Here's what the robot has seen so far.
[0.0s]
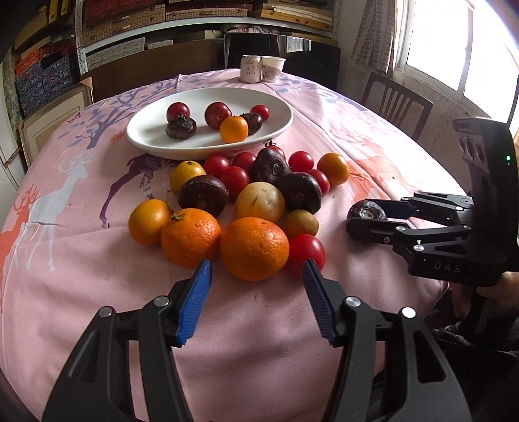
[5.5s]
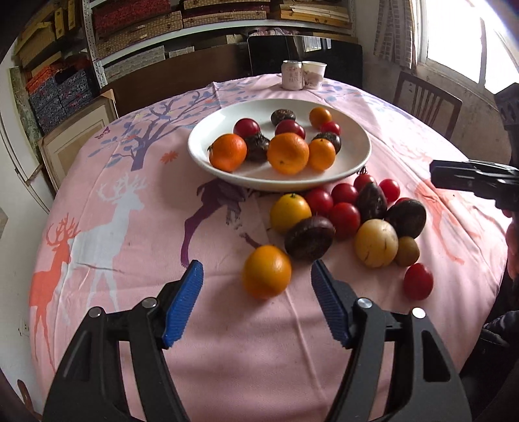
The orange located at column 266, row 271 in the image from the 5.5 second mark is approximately 0.034 m in width.
